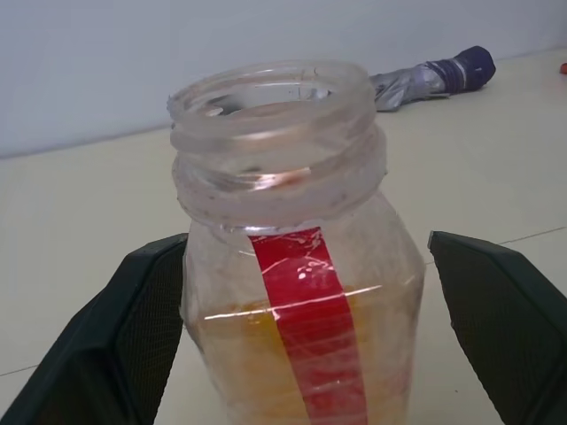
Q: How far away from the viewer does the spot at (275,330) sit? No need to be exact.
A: Its depth is about 67 mm.
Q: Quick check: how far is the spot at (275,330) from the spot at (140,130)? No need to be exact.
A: About 484 mm, straight-line.
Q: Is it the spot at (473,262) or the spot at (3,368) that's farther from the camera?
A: It would be the spot at (3,368).
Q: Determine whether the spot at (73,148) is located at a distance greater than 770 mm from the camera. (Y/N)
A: N.
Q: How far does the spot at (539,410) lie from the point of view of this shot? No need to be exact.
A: Roughly 61 mm.
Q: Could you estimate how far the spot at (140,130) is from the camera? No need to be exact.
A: That's 485 mm.
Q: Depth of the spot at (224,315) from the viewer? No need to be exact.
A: Its depth is about 66 mm.
